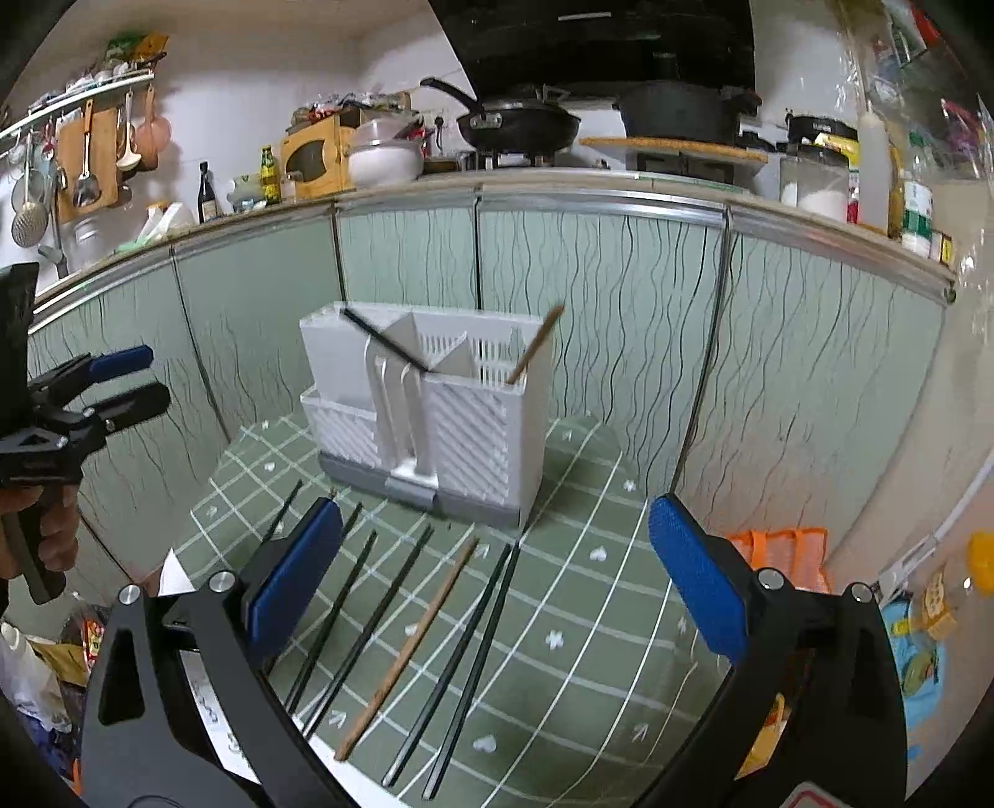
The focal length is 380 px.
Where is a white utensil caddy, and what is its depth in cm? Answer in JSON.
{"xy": [453, 441], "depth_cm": 31.3}
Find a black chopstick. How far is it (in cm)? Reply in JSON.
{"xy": [433, 702], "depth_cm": 20.6}
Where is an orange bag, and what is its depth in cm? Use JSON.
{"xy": [795, 550], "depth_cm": 47.2}
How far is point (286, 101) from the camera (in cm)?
100.1
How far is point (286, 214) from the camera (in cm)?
75.4
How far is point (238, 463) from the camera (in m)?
0.43
